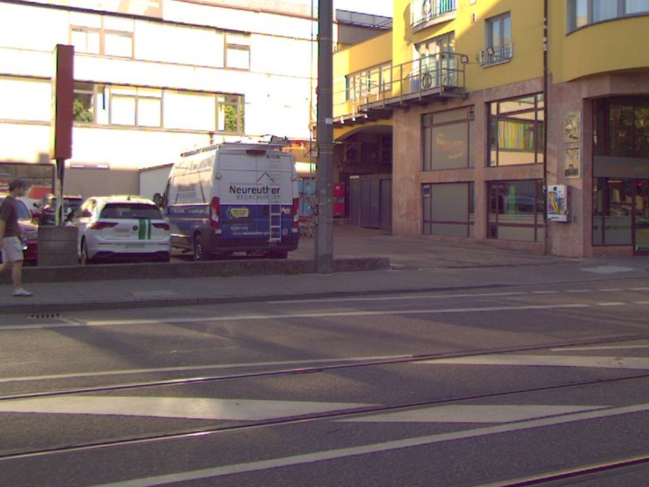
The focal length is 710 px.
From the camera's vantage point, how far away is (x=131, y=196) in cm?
3208

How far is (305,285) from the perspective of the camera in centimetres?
1528

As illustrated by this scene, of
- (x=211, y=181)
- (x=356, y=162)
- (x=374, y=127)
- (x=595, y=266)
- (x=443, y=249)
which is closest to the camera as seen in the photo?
(x=211, y=181)

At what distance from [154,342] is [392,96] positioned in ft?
66.2

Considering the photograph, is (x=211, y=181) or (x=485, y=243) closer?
(x=211, y=181)

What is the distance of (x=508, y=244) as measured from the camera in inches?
915

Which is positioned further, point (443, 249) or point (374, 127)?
point (374, 127)

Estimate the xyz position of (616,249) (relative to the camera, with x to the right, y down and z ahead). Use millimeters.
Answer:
(8665, 175, 20953)

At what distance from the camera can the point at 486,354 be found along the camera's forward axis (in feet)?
29.7

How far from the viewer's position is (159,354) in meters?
9.75

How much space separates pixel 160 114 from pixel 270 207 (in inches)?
766

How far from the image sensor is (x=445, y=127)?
25.9m

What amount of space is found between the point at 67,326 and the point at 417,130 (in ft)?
60.4

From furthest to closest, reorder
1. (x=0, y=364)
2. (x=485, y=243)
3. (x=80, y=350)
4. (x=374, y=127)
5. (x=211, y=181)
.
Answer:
(x=374, y=127) → (x=485, y=243) → (x=211, y=181) → (x=80, y=350) → (x=0, y=364)

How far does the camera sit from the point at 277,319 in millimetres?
12350

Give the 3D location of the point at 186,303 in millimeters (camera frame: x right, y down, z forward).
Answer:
(-2671, 1108, 13872)

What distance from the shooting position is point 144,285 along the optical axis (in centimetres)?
1486

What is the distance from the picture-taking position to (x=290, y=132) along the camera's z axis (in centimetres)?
3559

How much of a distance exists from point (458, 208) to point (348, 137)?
10.4 metres

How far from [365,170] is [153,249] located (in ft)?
79.4

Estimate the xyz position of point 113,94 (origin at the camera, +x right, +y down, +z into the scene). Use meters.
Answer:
(-9.48, -6.44, 31.54)

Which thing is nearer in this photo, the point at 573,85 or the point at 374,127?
the point at 573,85

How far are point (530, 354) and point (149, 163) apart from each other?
26.2m
